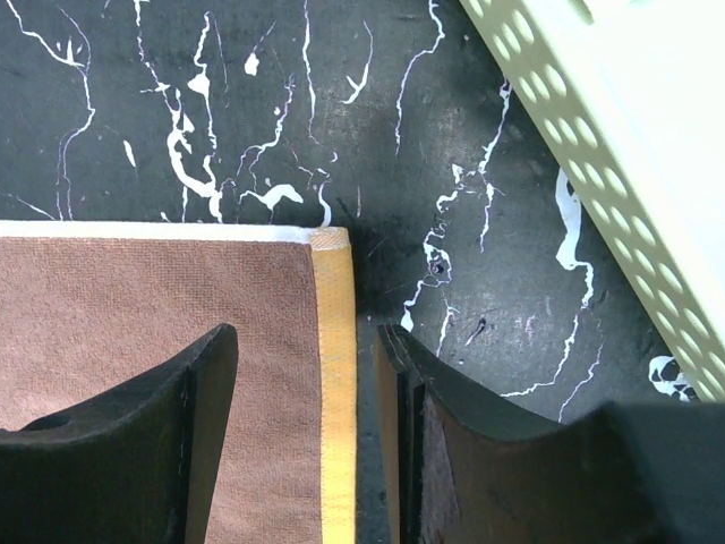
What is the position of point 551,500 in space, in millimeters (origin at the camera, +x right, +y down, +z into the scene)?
(17, 21, 45)

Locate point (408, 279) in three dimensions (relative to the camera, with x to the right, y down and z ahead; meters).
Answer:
(0.017, 0.003, 0.193)

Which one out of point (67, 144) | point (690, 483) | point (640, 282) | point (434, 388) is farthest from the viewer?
point (67, 144)

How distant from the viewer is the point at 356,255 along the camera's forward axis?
0.192 m

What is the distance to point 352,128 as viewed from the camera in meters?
0.179

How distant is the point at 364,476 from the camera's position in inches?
8.60

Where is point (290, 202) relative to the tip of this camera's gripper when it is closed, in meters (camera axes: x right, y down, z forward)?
(-0.010, -0.045, 0.040)

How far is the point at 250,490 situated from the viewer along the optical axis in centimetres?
22.4

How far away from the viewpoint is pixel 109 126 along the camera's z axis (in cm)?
18.4

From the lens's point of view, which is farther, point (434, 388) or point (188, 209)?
point (188, 209)

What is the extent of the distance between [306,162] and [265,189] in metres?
0.019

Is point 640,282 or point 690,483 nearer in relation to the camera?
point 690,483

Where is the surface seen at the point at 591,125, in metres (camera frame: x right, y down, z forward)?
(0.050, -0.032, 0.111)

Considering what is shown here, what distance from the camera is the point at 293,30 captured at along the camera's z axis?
6.76 inches

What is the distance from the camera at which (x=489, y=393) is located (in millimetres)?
92

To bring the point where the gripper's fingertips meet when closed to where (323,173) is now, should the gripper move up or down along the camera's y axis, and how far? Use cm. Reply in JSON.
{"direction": "up", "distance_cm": 5.5}

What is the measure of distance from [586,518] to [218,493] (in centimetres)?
22.2

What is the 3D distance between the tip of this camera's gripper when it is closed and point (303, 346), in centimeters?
5.6

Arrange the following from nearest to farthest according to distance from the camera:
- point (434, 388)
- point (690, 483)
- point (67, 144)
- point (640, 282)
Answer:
point (690, 483) < point (434, 388) < point (640, 282) < point (67, 144)

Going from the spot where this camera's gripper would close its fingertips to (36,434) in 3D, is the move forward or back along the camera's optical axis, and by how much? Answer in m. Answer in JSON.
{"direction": "back", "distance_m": 0.087}

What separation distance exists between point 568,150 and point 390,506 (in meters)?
0.113

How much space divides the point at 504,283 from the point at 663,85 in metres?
0.083

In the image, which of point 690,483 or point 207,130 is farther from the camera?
point 207,130

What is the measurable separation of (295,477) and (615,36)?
211 mm

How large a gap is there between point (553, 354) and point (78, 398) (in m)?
0.209

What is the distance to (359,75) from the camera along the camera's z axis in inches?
6.87

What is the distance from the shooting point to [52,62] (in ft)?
0.588
